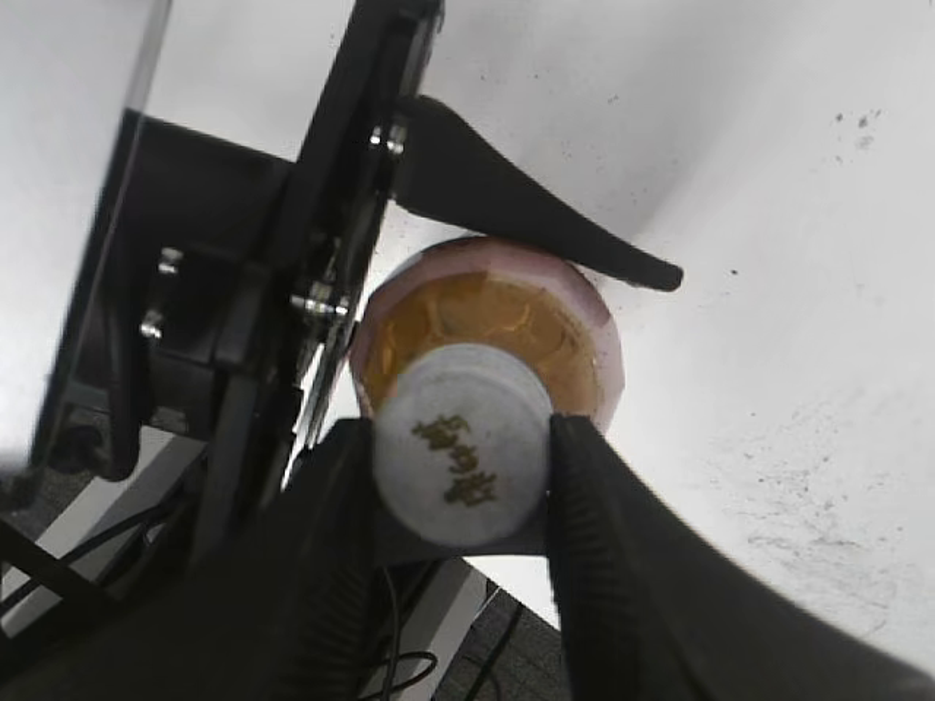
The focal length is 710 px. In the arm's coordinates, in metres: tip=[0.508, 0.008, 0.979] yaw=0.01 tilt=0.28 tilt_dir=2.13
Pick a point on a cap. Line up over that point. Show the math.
Cap: pixel (460, 460)
Going straight down, the gripper lands at: (464, 474)
Offset right in the image ≈ 0.001 m
Offset up in the image ≈ 0.008 m
Image right, in the arm's axes = (cos(yaw), sin(yaw)) = (cos(0.01), sin(0.01)) = (1.000, 0.010)
Image up, in the arm's axes = (-sin(yaw), cos(yaw)) = (-0.010, 1.000)
Move = offset right × image right + offset up × image up = 0.001 × (1.000, 0.010) + 0.008 × (-0.010, 1.000) = (0.001, 0.008) m
Goal = tip + move = (0.508, 0.008) + (0.001, 0.008) = (0.509, 0.016) m
Length of the move = √(0.001² + 0.008²) = 0.008 m
Lined up before the move (within 0.02 m)? 0.008 < 0.02, so yes
